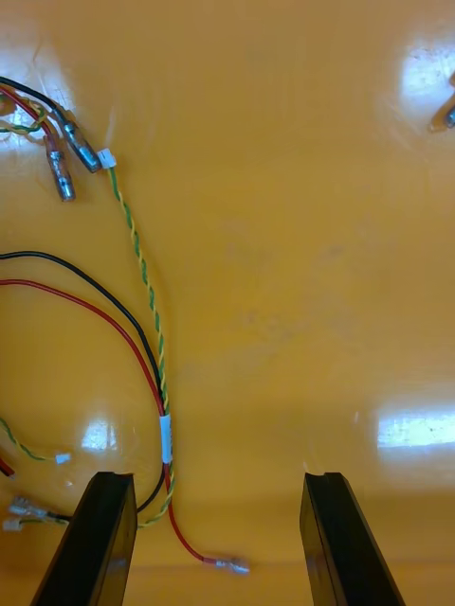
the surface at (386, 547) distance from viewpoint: 17.9 cm
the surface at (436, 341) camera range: 14.7 cm
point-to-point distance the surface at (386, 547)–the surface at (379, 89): 19.9 cm
